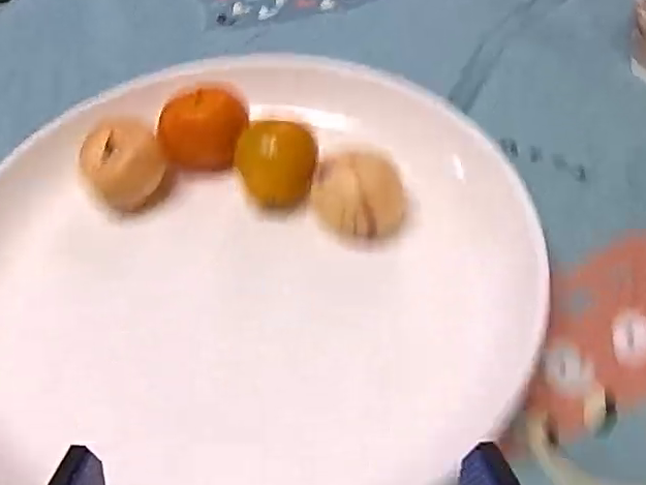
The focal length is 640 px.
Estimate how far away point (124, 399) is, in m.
0.24
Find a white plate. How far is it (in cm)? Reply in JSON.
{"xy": [234, 382], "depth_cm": 23.7}
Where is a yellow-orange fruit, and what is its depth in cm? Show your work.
Position in the image: (275, 162)
Edges: (263, 208), (285, 120)
Size in the image = sqrt((285 - 263)^2 + (208 - 120)^2) = 91 px
Real size: about 4.0 cm
Depth = focal length * real size / size in the image = 640 * 4.0 / 91 = 28.1 cm
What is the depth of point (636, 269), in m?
0.24
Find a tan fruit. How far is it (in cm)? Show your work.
Position in the image: (122, 164)
Edges: (91, 192), (155, 135)
Size in the image = sqrt((155 - 91)^2 + (192 - 135)^2) = 86 px
Real size: about 4.0 cm
Depth = focal length * real size / size in the image = 640 * 4.0 / 86 = 29.8 cm
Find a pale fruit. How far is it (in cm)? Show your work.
Position in the image: (360, 195)
Edges: (310, 194), (407, 194)
Size in the image = 407 - 310 = 97 px
Real size: about 4.0 cm
Depth = focal length * real size / size in the image = 640 * 4.0 / 97 = 26.4 cm
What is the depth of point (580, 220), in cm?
26.9
